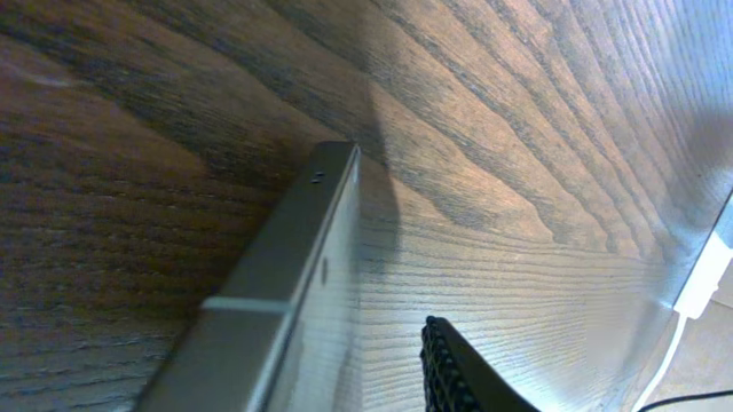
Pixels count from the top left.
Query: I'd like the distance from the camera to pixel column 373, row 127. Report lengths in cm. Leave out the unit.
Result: 8.9
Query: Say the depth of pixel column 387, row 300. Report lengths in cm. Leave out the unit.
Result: 11.5
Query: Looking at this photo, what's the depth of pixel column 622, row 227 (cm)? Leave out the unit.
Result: 24.0
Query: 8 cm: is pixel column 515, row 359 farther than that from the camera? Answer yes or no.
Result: Yes.
